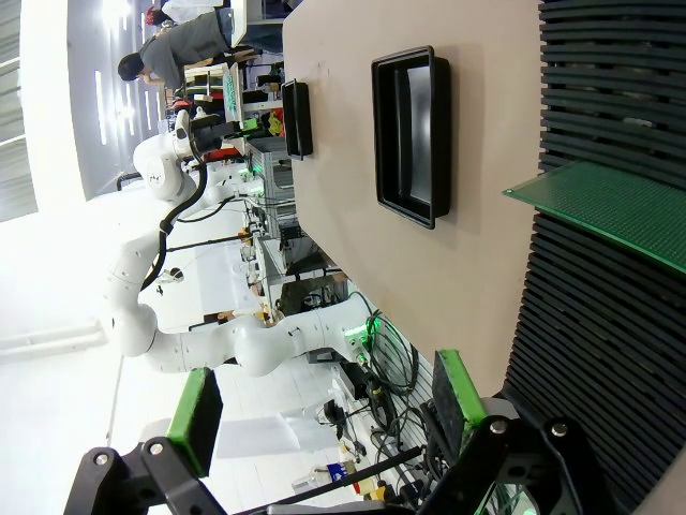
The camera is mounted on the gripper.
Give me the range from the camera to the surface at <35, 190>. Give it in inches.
Approx. 120.4 in

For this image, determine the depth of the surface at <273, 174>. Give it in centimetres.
Approx. 254.6 cm

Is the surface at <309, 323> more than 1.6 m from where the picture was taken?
No

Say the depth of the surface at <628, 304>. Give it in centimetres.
Approx. 20.4 cm

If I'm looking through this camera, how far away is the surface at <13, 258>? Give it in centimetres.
Approx. 313.7 cm

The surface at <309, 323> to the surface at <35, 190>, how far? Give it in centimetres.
Approx. 382.8 cm

